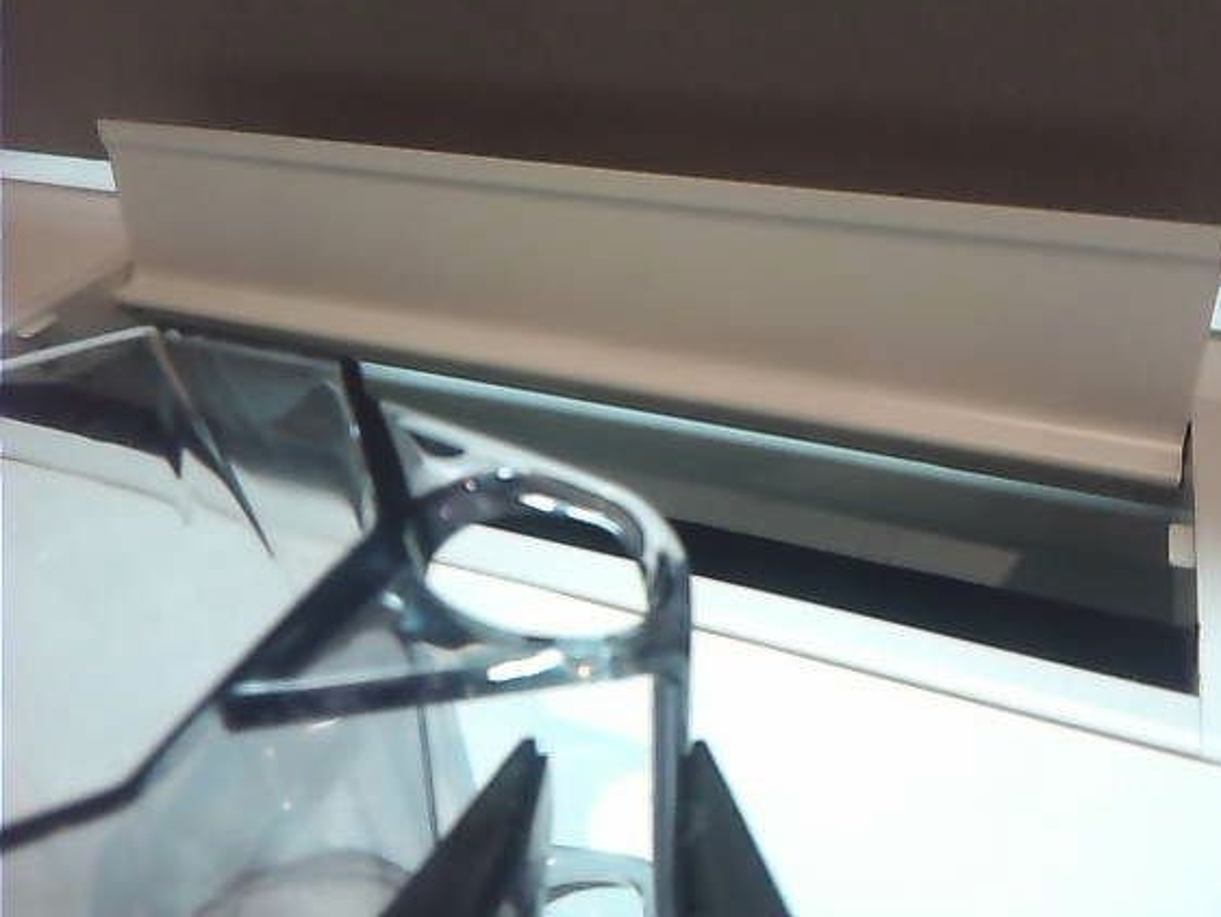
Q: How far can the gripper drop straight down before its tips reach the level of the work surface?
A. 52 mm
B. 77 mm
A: B.
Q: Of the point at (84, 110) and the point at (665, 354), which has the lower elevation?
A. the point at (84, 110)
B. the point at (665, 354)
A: B.
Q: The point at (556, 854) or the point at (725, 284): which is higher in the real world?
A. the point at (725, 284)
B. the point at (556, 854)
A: A.
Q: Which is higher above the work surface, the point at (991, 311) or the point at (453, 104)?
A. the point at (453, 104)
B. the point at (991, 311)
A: A.
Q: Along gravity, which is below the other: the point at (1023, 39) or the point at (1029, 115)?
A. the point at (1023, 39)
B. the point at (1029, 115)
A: B.
